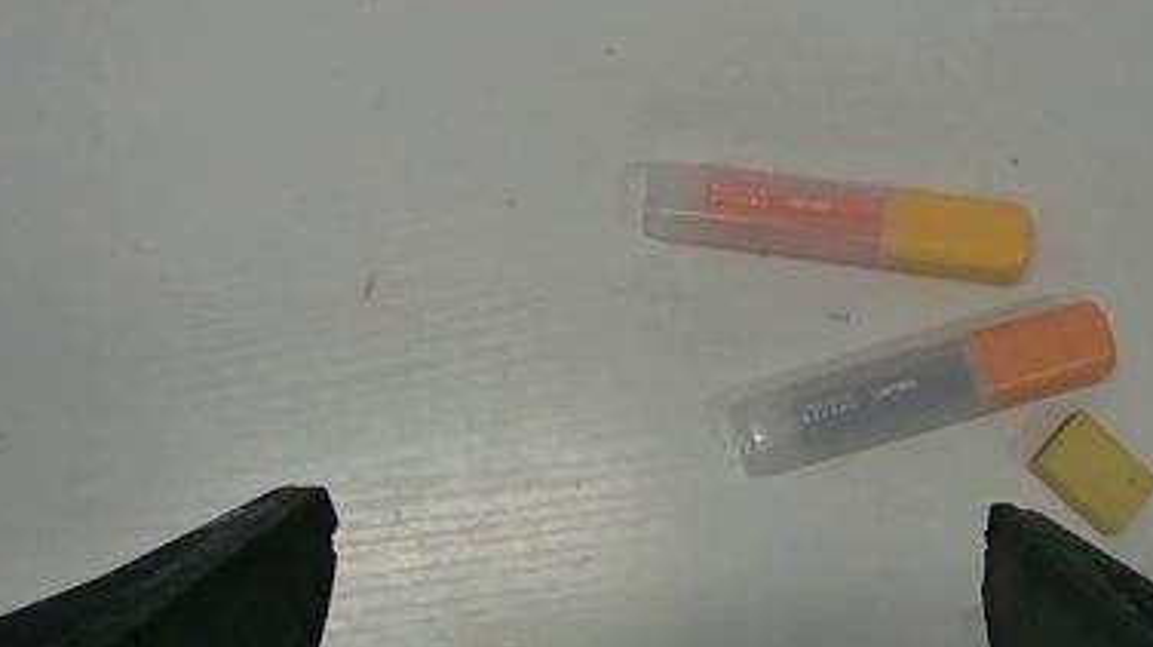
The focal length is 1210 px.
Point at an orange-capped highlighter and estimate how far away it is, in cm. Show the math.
Pixel: (939, 234)
Endpoints: (644, 199), (1028, 245)
Span in the image = √((1028 − 644)² + (245 − 199)²) = 387 px
Real span ≈ 11.6 cm
Distance = focal length × real span ÷ span in the image = 1210 × 11.6 ÷ 387 = 36.3 cm
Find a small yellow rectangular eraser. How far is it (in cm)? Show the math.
Pixel: (1084, 464)
Endpoints: (1051, 435), (1135, 511)
Span in the image = √((1135 − 1051)² + (511 − 435)²) = 113 px
Real span ≈ 3.3 cm
Distance = focal length × real span ÷ span in the image = 1210 × 3.3 ÷ 113 = 35.3 cm
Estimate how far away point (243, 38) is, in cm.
37.3
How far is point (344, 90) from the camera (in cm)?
37.2
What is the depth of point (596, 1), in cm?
38.3
